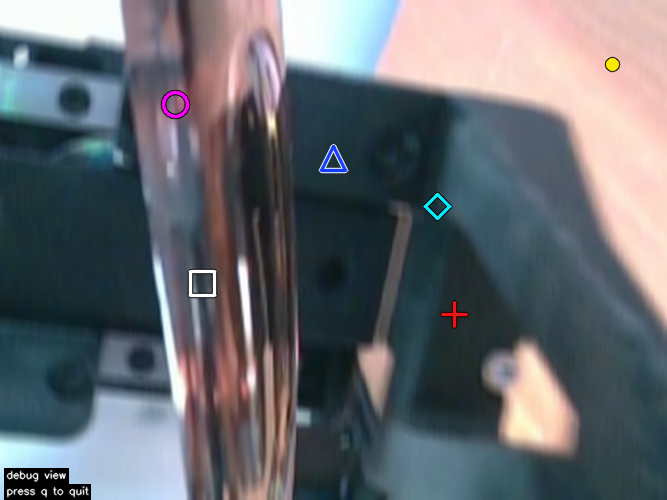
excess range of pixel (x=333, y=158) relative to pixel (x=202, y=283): 0.063 meters.
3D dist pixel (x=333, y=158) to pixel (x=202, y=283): 0.067 meters.
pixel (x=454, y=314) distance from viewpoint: 0.120 meters.
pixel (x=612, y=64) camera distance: 0.354 meters.
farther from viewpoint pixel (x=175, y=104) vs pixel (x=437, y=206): Pixel (x=437, y=206).
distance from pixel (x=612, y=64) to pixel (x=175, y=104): 0.333 meters.
